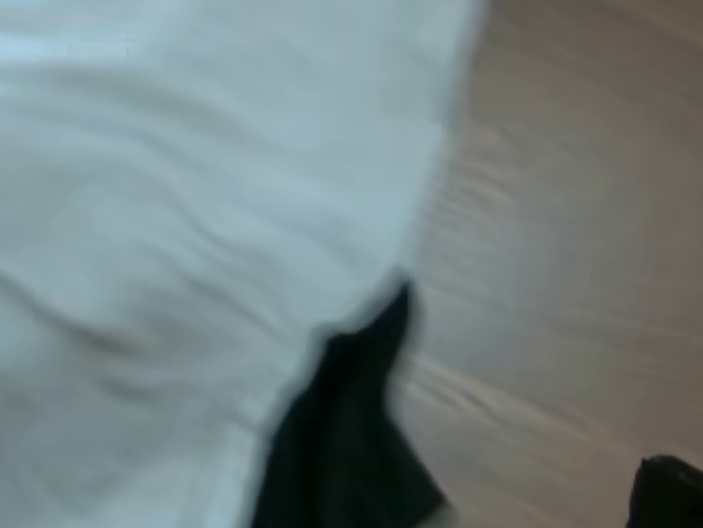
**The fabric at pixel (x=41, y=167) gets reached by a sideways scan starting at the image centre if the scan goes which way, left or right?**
left

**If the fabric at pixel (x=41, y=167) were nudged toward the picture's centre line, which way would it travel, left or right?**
right

